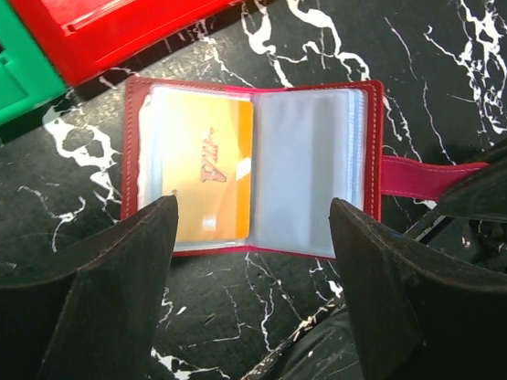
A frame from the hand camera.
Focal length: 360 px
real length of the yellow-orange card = 3 inches
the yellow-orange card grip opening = 2 inches
